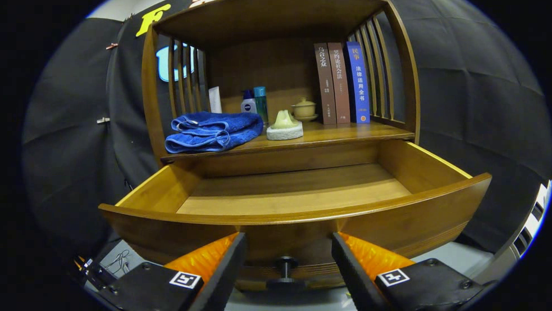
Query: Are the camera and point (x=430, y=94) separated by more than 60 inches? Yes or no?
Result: no
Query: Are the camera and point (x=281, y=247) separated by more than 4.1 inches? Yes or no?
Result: yes
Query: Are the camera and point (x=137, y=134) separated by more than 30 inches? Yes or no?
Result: yes
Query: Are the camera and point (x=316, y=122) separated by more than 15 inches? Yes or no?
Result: yes
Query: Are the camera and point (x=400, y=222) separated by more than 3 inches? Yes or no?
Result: yes
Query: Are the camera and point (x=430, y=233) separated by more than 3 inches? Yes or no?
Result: yes
